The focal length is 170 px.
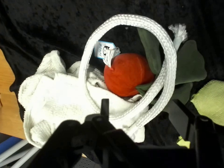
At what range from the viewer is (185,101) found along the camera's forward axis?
0.983ft

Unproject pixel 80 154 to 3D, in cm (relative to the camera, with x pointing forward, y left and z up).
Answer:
(11.7, 2.2, -4.8)

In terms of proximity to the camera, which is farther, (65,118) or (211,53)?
(65,118)

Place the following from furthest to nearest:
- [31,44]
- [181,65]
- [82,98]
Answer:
[31,44] → [82,98] → [181,65]

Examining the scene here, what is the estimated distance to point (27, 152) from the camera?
0.960m

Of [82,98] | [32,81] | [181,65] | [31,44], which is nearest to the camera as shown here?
[181,65]

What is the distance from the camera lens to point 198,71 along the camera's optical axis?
0.271m

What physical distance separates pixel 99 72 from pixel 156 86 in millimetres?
124

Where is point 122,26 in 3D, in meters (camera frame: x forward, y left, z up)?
(0.294, -0.018, 0.098)

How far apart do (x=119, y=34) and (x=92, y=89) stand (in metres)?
0.108

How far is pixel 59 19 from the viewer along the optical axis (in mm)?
324

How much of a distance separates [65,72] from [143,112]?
0.162 m

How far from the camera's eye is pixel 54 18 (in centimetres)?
32.6

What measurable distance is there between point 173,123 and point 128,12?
7.90 inches

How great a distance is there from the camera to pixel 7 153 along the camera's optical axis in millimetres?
800

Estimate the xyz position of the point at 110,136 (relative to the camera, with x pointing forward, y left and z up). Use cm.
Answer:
(9.5, 0.1, -2.9)

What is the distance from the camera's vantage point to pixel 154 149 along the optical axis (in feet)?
0.316

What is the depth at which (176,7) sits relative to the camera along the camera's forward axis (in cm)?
25.9

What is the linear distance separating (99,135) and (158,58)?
0.169m

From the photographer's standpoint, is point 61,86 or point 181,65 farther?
point 61,86

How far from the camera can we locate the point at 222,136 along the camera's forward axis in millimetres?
115

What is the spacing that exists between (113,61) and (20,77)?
26.5 centimetres
